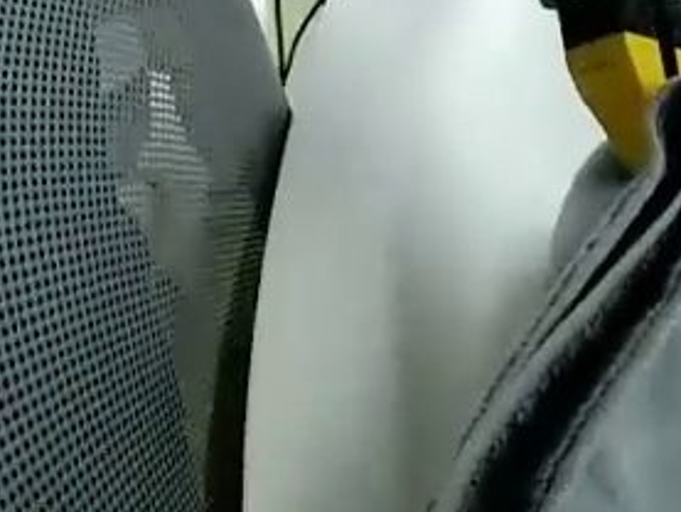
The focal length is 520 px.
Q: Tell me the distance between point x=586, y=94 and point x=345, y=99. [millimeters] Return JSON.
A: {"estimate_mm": 171}
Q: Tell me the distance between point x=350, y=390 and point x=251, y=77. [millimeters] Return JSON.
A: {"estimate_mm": 167}
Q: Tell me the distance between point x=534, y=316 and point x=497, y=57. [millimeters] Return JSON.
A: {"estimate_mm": 240}
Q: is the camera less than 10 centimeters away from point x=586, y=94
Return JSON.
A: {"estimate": false}
